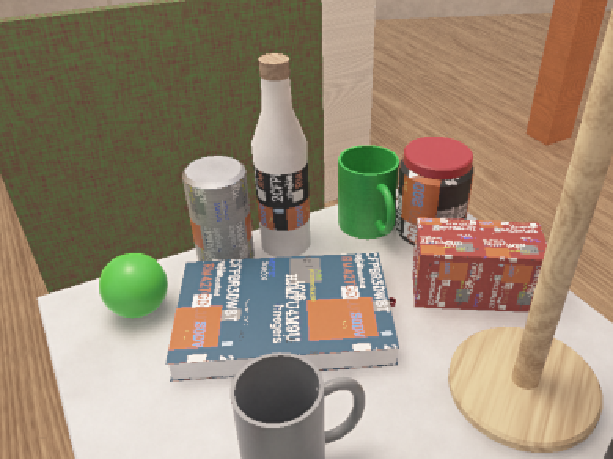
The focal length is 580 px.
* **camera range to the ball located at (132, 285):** 584 millimetres
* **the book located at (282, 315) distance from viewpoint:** 583 millimetres
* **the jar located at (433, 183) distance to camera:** 642 millimetres
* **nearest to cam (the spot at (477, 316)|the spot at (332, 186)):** the spot at (477, 316)
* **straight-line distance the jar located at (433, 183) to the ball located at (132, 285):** 334 millimetres
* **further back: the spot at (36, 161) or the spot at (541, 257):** the spot at (36, 161)
